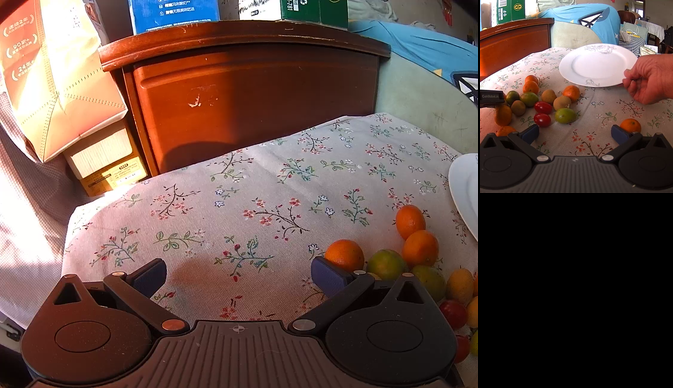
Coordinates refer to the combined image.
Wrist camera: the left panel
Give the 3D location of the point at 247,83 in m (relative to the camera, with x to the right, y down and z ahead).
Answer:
(0.010, -0.155, 0.252)

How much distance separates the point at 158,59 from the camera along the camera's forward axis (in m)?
0.19

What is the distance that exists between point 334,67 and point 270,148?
183 millimetres

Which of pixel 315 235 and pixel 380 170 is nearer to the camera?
pixel 315 235

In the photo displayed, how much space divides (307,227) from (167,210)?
133mm

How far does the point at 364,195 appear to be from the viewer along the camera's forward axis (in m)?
0.21

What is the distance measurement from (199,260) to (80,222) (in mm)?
155

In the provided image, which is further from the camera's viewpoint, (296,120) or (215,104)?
(296,120)

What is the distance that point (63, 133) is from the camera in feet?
0.78

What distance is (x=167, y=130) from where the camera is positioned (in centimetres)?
24.7

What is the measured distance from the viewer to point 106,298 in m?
0.08

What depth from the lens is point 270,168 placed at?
0.25 metres

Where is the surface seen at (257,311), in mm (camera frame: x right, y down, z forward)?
(11, 67, 132)

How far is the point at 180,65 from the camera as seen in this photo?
0.675 ft

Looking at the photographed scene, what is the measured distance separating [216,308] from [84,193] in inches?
15.15

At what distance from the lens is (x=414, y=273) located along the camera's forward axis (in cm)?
11.5

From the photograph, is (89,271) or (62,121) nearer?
(89,271)
